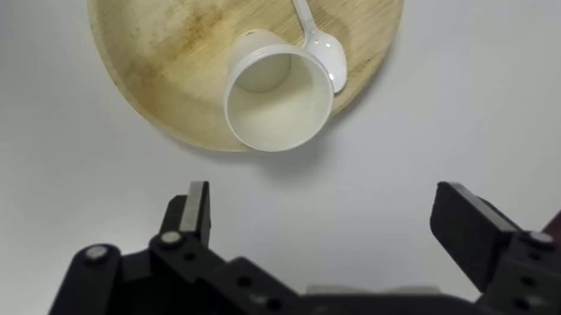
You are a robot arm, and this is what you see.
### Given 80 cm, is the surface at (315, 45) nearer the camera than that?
Yes.

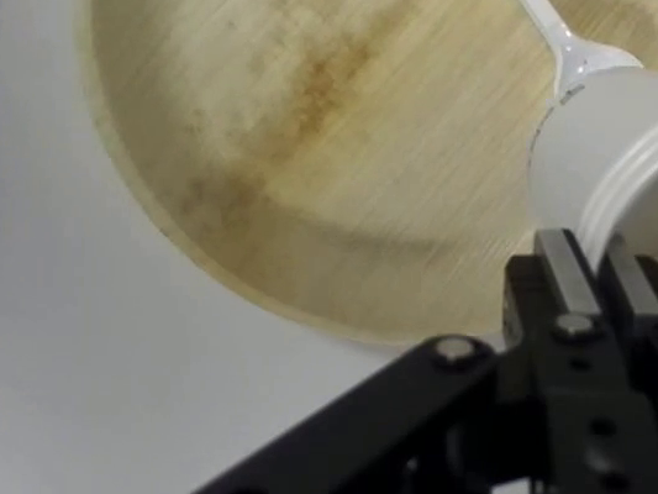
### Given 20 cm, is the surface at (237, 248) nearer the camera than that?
No.

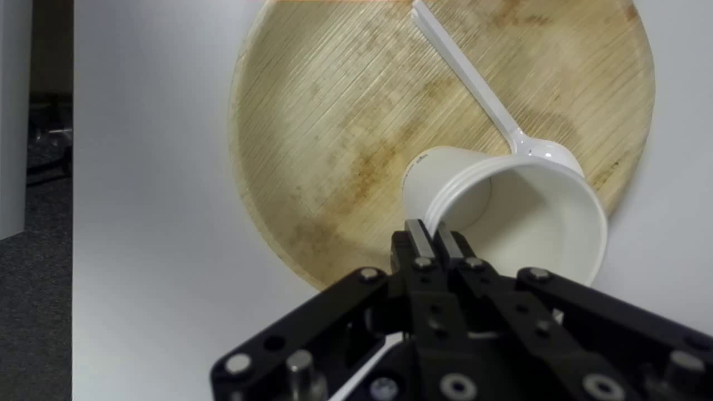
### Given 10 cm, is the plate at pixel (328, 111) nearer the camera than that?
No.

